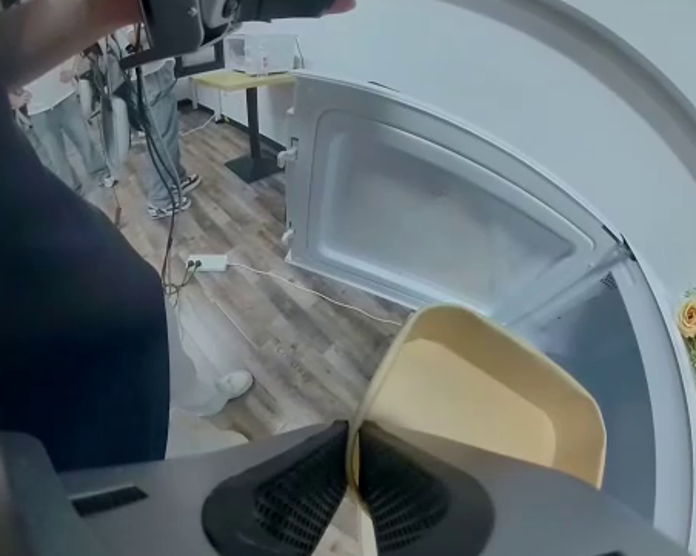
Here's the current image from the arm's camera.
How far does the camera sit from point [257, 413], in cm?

Roughly 86.8 centimetres from the viewpoint.

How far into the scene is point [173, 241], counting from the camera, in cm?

Approximately 129.4 centimetres.

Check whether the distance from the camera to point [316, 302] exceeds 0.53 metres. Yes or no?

yes

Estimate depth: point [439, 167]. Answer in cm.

It's roughly 18.7 centimetres from the lens.

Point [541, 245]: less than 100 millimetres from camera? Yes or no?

no

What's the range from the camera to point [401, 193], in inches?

It's roughly 9.0 inches from the lens.

